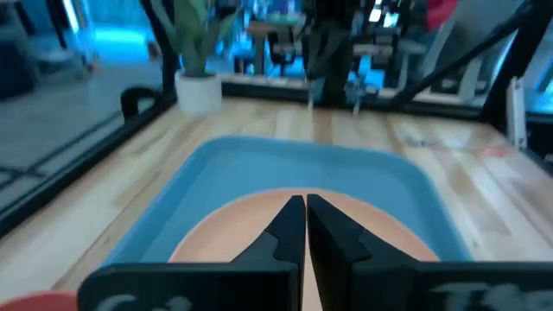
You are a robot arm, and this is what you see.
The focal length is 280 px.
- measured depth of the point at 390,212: 36.2 cm
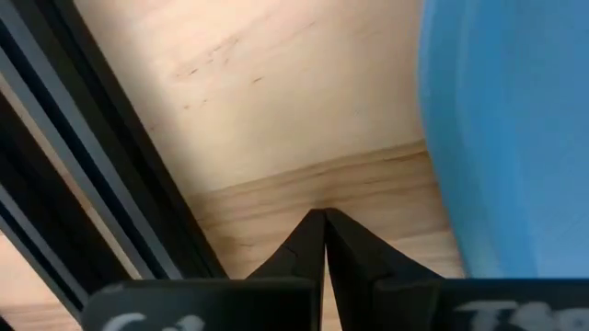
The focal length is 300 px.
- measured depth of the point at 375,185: 10.4 cm
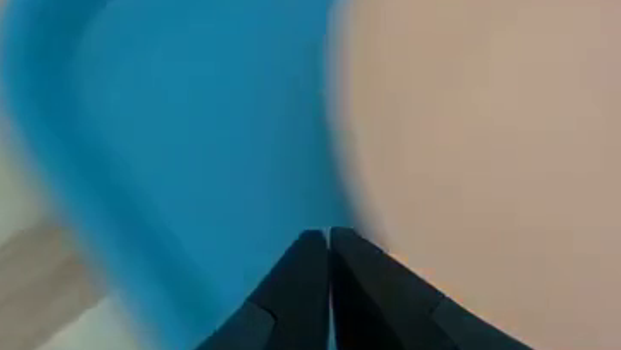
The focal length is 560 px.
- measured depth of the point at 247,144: 19.6 cm
